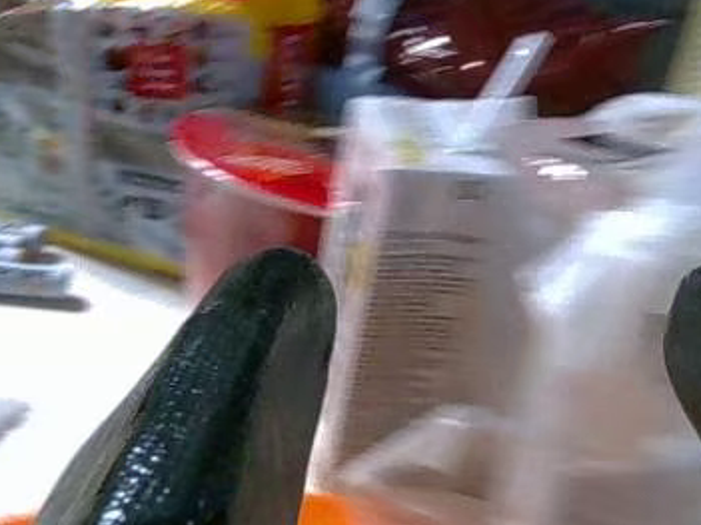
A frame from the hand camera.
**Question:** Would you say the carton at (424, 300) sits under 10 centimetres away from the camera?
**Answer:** No

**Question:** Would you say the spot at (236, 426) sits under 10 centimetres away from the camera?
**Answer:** Yes

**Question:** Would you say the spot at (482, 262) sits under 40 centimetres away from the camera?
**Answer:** Yes

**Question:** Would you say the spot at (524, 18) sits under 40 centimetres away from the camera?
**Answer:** Yes

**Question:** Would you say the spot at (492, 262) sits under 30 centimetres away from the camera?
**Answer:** Yes

